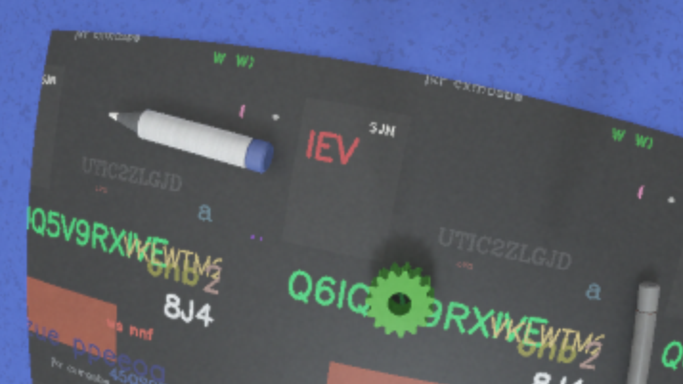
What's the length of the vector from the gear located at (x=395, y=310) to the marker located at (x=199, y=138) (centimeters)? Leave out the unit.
12.0
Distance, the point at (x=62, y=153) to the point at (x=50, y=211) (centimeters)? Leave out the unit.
3.4
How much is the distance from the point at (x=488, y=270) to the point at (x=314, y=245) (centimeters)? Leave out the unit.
8.3
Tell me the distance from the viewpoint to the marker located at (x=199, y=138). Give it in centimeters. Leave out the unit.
24.2
